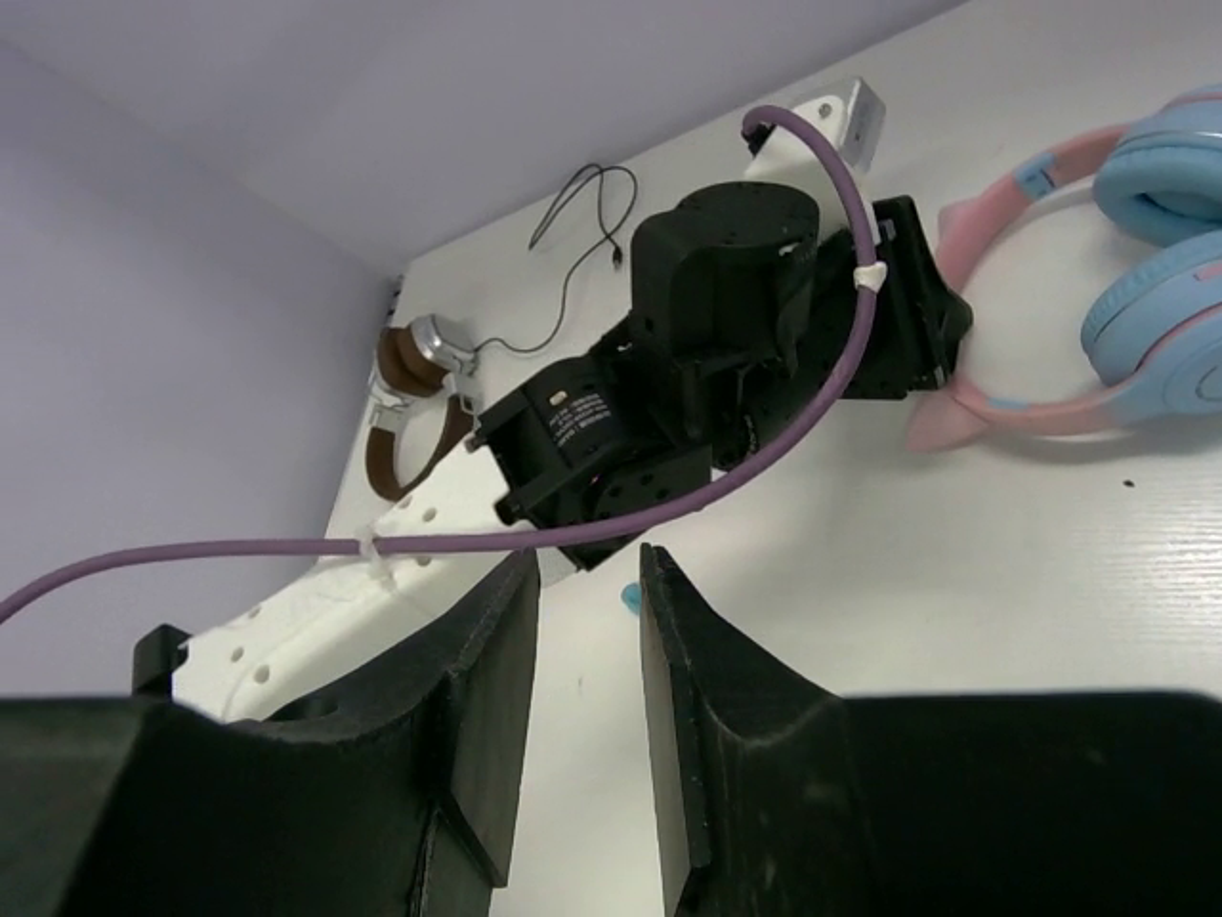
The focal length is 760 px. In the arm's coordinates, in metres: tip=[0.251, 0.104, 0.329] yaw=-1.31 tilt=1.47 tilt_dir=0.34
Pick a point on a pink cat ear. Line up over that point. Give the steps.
Pink cat ear: at (944, 425)
Spot straight below the gripper: (1026, 775)
Gap right in the picture ≈ 0.013 m (measured in the arm's xy plane; from this camera angle, the point appears left of the landing spot)
Gap up in the picture ≈ 0.185 m
Picture right, in the arm's axes = (cos(yaw), sin(yaw)) = (cos(-1.31), sin(-1.31)) = (0.258, -0.966)
Picture up, in the arm's axes = (-sin(yaw), cos(yaw)) = (0.966, 0.258)
Move = gap right · picture right + gap up · picture up = 0.013 · (0.258, -0.966) + 0.185 · (0.966, 0.258) = (0.182, 0.035) m
Goal = tip + move = (0.251, 0.104) + (0.182, 0.035) = (0.433, 0.139) m
Length of the move = √(0.182² + 0.035²) = 0.185 m
Lined up before moving (within 0.02 m)? 0.185 ≥ 0.02, so no
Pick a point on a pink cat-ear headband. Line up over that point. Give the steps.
Pink cat-ear headband: at (1152, 333)
Spot straight below the gripper: (1026, 775)
Gap right in the picture ≈ 0.116 m
Gap up in the picture ≈ 0.154 m
Picture right, in the arm's axes = (cos(yaw), sin(yaw)) = (cos(-1.31), sin(-1.31)) = (0.258, -0.966)
Picture up, in the arm's axes = (-sin(yaw), cos(yaw)) = (0.966, 0.258)
Move = gap right · picture right + gap up · picture up = 0.116 · (0.258, -0.966) + 0.154 · (0.966, 0.258) = (0.179, -0.072) m
Goal = tip + move = (0.251, 0.104) + (0.179, -0.072) = (0.430, 0.032) m
Length of the move = √(0.179² + (-0.072)²) = 0.193 m
Lined up before moving (within 0.02 m)? 0.193 ≥ 0.02, so no
